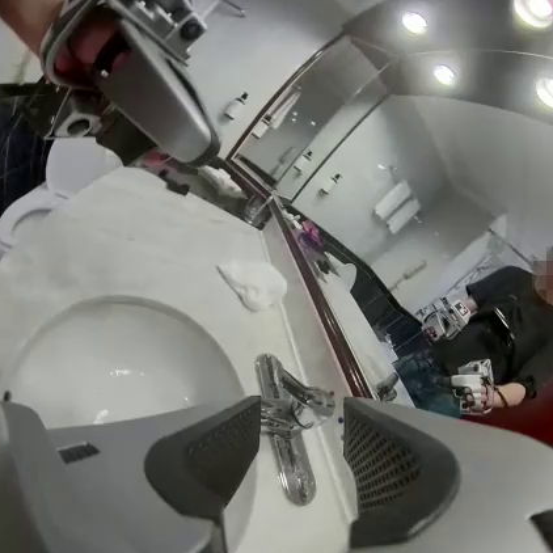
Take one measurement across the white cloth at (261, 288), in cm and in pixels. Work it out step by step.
True size ≈ 14.1 cm
Endpoints: (240, 262), (273, 303)
Apparent size = sqrt((273 - 240)^2 + (303 - 262)^2) = 53 px
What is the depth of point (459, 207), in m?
1.443
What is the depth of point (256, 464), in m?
0.227
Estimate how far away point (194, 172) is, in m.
0.813
